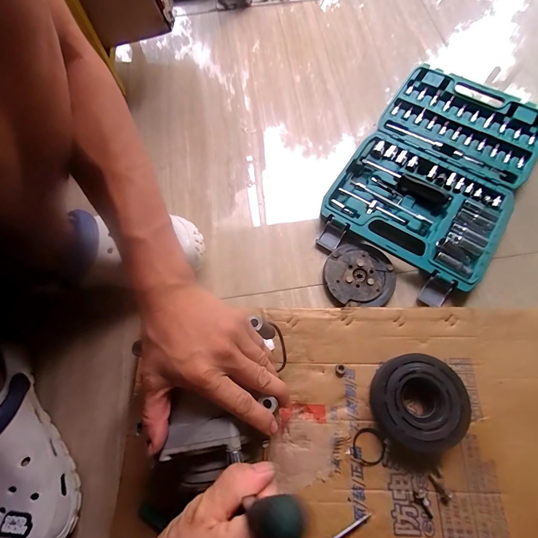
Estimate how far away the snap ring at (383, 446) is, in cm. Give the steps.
Opposite edges: (369, 426), (369, 466)
Actual span ≈ 4.7 cm
Apparent span = 466 − 426 = 40 px
Focal length ≈ 310 px
Depth = focal length × actual span ÷ apparent span = 310 × 4.7 ÷ 40 = 36.4 cm
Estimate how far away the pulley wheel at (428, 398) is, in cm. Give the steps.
Opposite edges: (369, 404), (471, 404)
Actual span ≈ 12.1 cm
Apparent span = 471 − 369 = 102 px
Depth = focal length × actual span ÷ apparent span = 310 × 12.1 ÷ 102 = 36.8 cm
